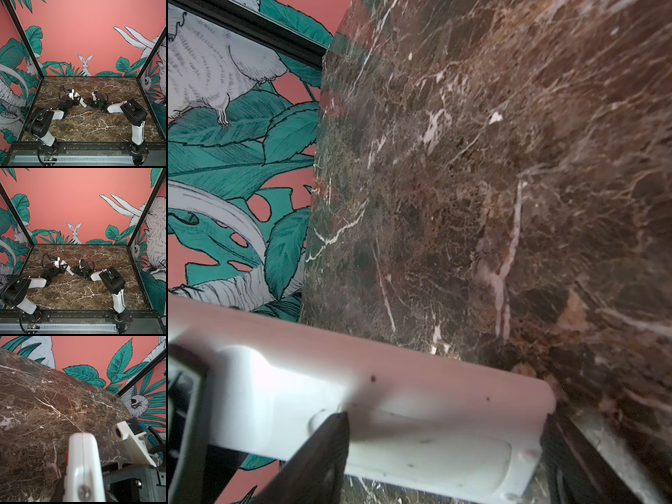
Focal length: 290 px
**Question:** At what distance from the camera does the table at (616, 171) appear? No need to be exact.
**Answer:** I'd estimate 0.10 meters.

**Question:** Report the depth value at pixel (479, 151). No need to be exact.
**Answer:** Roughly 0.16 meters.

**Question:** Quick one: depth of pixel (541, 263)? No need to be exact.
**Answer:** Looks like 0.12 meters.

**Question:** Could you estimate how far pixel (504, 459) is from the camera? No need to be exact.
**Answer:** Maybe 0.10 meters.

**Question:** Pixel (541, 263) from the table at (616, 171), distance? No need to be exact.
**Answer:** ~0.04 meters

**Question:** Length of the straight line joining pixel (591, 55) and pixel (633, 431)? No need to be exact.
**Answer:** ~0.13 meters

